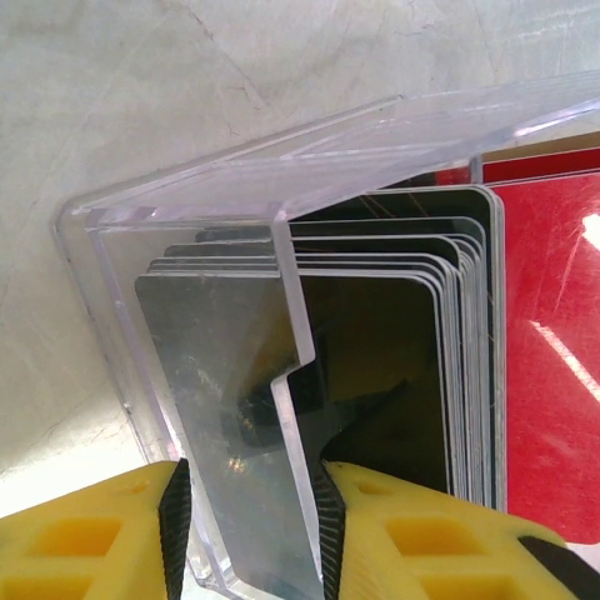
Query: Looking at this image, is the credit cards near column 380, row 363 placed to the right or the left of the red card near column 568, row 351?
Result: left
Query: Direction check: does moving the credit cards near column 380, row 363 to the silver card near column 219, row 389 mean going left or right in the image?
Result: left
Query: Looking at the photo, should the gripper move up or down to decrease its distance from the silver card near column 219, row 389?
Result: up
